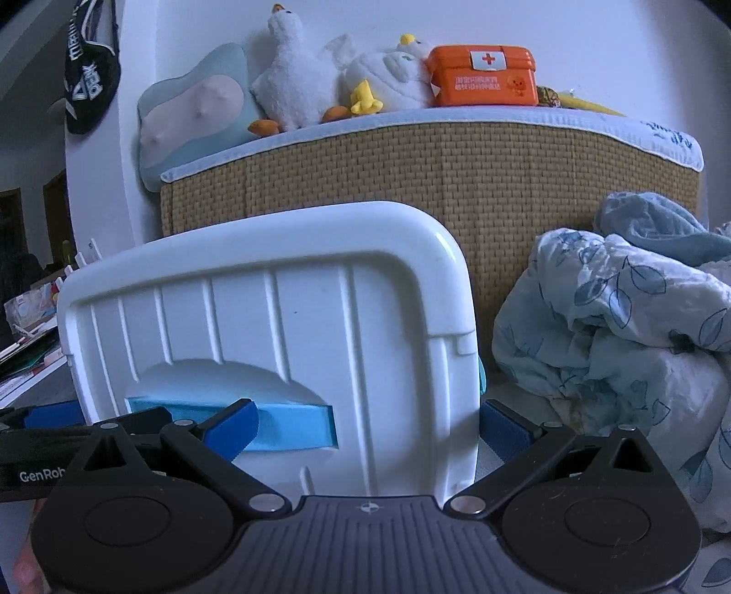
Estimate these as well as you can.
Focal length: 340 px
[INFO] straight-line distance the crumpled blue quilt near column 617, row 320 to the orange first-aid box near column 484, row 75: 478 millimeters
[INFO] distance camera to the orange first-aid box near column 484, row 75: 450 millimeters
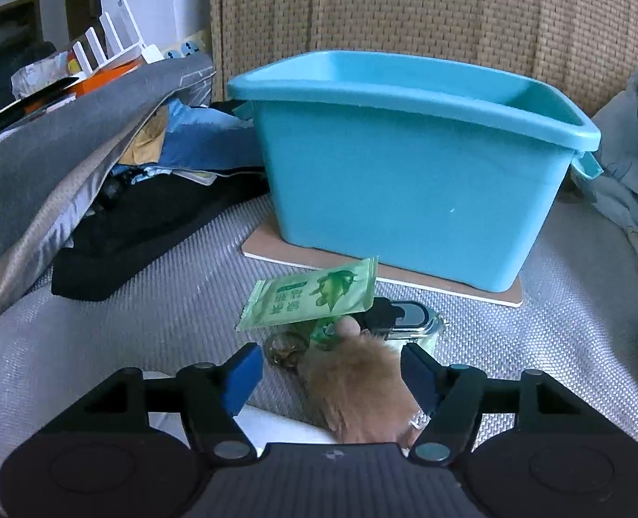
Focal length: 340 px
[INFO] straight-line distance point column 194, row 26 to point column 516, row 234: 716 millimeters
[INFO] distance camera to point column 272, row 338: 230 millimeters
